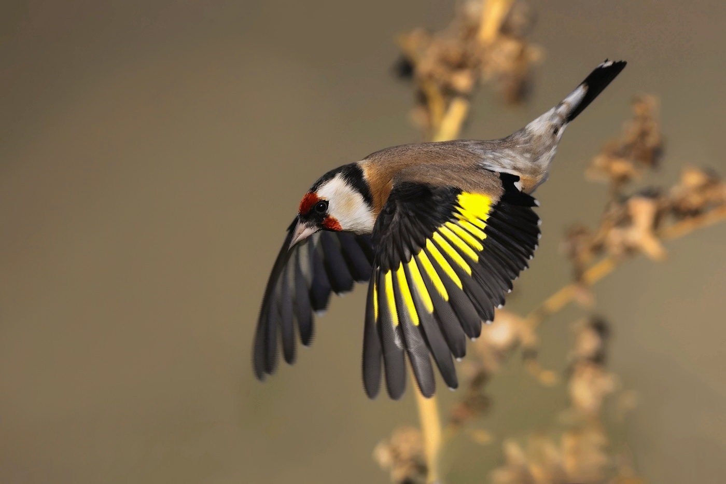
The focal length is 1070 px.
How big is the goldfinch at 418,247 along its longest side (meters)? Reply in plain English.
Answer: In the real world, the longest dimension of the goldfinch at 418,247 is about 0.135 m.
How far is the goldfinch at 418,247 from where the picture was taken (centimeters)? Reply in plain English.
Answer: The goldfinch at 418,247 appears at a camera distance of 29.7 cm.
